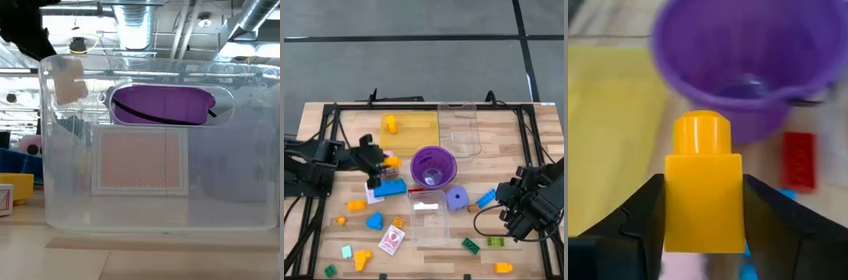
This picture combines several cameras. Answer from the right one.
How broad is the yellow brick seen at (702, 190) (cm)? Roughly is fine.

3 centimeters

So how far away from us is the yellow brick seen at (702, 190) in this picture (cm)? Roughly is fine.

10 centimeters

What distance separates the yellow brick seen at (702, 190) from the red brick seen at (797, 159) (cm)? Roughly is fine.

21 centimeters

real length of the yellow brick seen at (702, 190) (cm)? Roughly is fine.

6 centimeters

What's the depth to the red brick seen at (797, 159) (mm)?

270 millimeters

